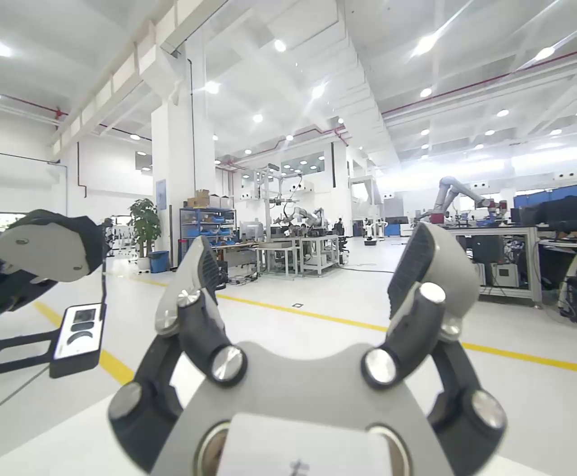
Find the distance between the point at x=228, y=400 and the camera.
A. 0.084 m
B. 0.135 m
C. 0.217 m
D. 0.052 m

D.

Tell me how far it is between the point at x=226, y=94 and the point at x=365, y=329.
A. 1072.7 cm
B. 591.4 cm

B.

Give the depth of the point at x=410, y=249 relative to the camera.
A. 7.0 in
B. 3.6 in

B.

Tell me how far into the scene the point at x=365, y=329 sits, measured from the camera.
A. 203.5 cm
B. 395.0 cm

A.

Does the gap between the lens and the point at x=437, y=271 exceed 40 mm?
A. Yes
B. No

A.

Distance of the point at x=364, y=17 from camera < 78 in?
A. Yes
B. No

B.

